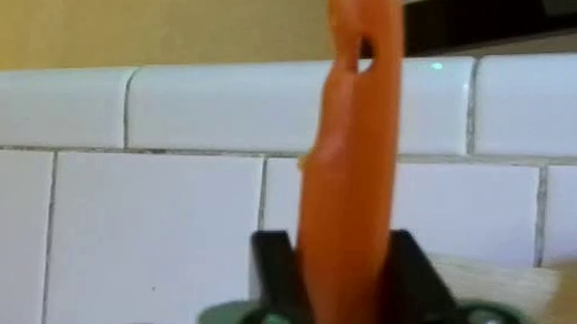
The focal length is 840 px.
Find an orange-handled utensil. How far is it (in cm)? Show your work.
Pixel: (348, 166)
Opposite edges: (301, 185), (393, 194)
Span in the image = √((393 − 301)² + (194 − 185)²) = 92 px
True span ≈ 1.7 cm
Distance = focal length × true span ÷ span in the image = 840 × 1.7 ÷ 92 = 15.5 cm
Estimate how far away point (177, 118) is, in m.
0.387
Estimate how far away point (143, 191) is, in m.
0.393
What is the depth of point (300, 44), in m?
1.482
